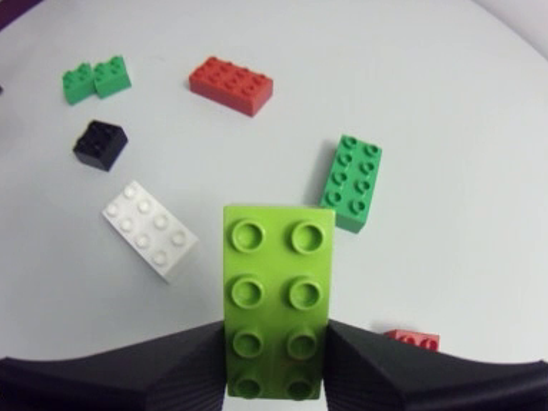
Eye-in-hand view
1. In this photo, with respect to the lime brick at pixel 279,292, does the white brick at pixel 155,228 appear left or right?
left
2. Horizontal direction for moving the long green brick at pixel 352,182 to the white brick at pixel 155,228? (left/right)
left
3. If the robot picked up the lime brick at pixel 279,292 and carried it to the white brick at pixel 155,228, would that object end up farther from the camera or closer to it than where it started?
farther
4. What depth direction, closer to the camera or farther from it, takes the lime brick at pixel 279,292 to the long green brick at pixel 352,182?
farther
